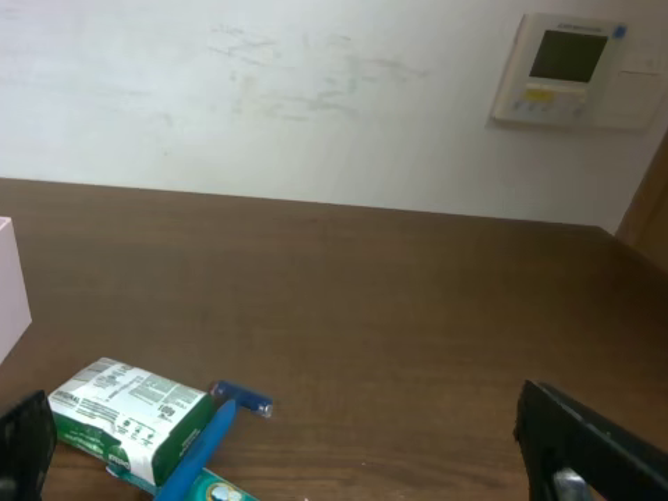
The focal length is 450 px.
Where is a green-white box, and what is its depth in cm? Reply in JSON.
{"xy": [131, 416], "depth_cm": 24.8}
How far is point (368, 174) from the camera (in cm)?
62.1
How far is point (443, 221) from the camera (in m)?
0.628
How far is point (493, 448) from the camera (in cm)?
30.1
